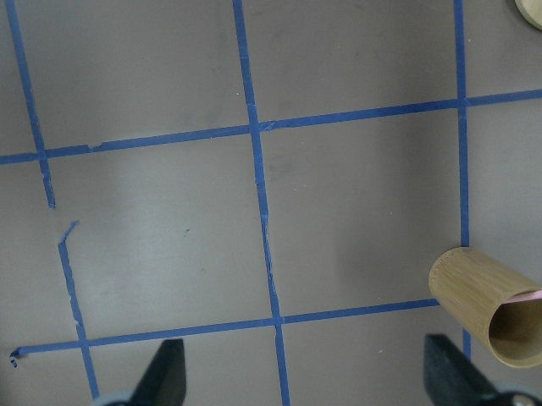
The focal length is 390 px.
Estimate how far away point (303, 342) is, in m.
0.501
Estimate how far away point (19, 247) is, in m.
0.473
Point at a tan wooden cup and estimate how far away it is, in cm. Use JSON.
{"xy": [472, 285], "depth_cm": 39.9}
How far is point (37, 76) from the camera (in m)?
0.435
